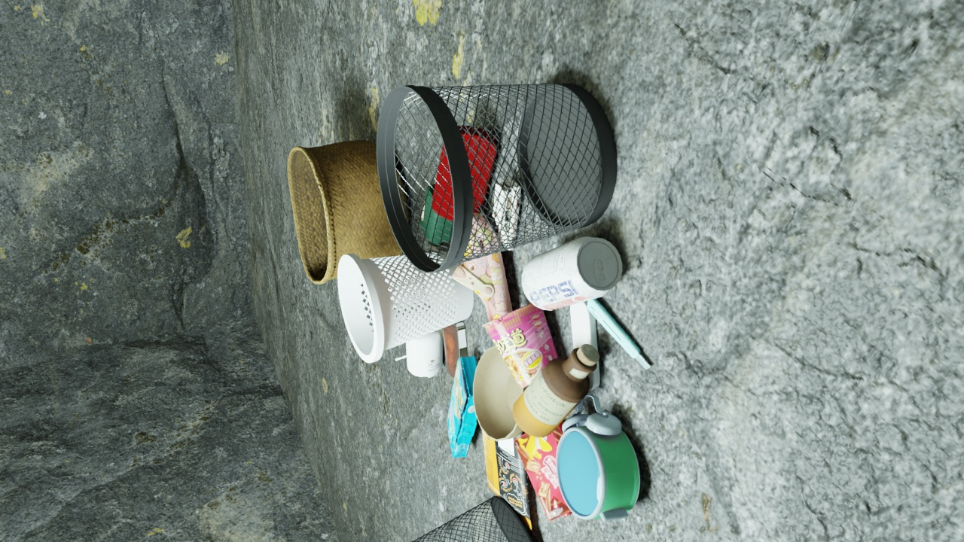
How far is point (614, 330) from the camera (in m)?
0.875
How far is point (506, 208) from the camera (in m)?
1.028
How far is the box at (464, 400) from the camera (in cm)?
131.3
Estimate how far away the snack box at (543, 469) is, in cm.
105.4
